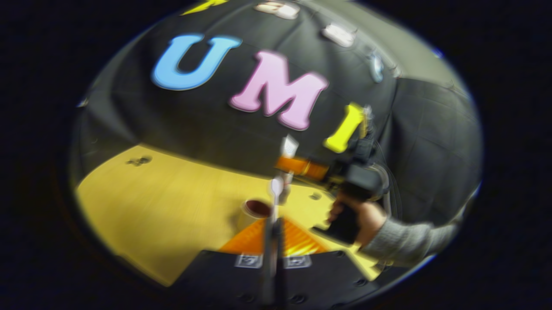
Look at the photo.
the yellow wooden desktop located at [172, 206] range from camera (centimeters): 27.7
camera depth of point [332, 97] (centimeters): 57.5
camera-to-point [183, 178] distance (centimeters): 41.7
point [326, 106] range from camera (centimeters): 59.0
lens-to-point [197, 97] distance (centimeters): 42.1
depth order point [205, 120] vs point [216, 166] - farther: point [216, 166]
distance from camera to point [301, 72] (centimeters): 47.9
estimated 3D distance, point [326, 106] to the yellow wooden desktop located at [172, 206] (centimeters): 75.0
